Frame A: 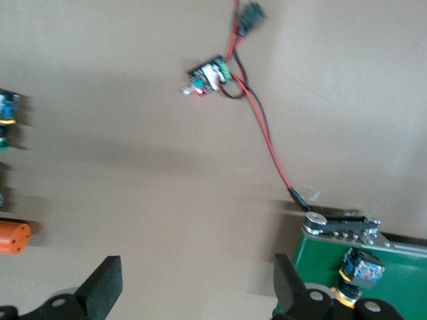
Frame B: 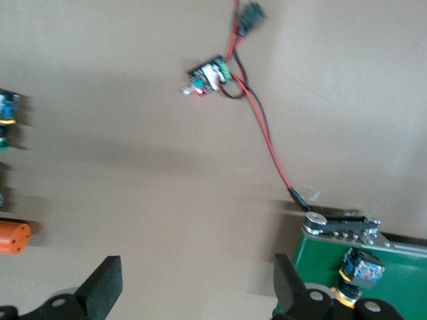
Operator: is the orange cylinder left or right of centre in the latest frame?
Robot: left
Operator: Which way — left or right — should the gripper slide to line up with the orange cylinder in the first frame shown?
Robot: left
